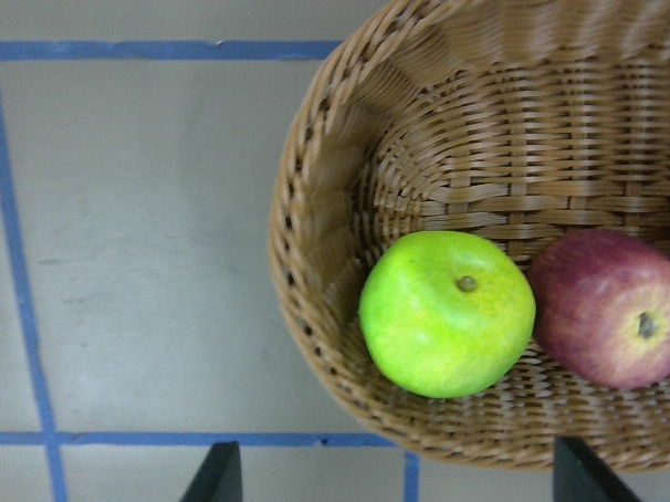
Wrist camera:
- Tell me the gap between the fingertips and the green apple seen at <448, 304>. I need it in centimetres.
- Roughly 8.4cm.
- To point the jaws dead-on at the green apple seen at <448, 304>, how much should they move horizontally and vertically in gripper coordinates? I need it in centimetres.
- It's 2.9cm right and 3.3cm up in the gripper's frame.
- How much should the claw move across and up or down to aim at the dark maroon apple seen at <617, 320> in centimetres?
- The offset is 10.7cm right and 2.4cm up.
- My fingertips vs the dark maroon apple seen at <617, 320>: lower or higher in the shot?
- The fingertips are lower in the shot.
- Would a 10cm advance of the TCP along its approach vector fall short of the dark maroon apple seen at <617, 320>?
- no
